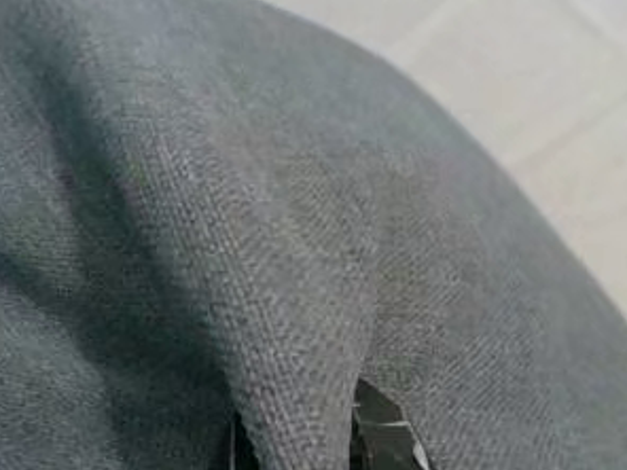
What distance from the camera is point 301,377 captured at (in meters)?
0.084

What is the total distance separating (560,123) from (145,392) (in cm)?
29.8

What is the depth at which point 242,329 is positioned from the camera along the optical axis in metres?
0.088

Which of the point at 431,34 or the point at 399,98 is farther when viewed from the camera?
the point at 431,34

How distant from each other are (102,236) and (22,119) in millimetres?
31

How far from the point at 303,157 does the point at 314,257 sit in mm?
29

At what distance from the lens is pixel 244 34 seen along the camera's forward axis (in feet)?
0.545

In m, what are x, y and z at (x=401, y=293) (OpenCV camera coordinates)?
(0.013, 0.009, 0.130)

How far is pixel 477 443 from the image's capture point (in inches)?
4.74

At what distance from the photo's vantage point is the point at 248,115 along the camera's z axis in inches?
5.24

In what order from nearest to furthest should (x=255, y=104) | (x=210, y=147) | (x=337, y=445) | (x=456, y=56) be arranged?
(x=337, y=445), (x=210, y=147), (x=255, y=104), (x=456, y=56)

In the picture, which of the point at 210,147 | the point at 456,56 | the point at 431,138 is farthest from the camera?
the point at 456,56

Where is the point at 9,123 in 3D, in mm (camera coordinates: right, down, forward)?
(-51, -19, 143)

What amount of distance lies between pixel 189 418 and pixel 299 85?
68 millimetres

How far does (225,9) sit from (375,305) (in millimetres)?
78

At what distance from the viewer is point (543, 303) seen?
0.488 feet

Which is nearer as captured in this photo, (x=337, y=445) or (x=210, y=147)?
(x=337, y=445)

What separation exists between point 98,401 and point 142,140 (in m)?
0.038

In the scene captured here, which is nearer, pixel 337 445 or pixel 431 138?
pixel 337 445

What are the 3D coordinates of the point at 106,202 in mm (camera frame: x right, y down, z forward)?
(-30, -5, 125)

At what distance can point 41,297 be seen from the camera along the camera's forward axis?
0.130m

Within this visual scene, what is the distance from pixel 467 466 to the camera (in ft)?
0.383

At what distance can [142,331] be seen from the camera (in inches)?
4.72
